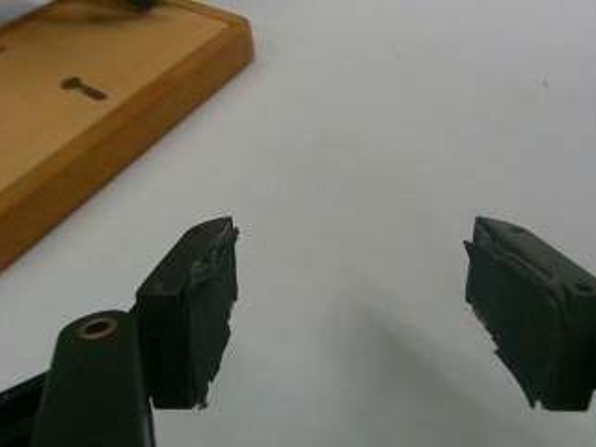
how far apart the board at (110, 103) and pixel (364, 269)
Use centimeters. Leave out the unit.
13
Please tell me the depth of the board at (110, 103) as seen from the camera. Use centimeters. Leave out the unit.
18
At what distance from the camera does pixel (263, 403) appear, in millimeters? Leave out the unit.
125
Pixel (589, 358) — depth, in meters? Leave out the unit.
0.07
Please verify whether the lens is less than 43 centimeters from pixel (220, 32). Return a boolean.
True
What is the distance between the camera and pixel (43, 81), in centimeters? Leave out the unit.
19
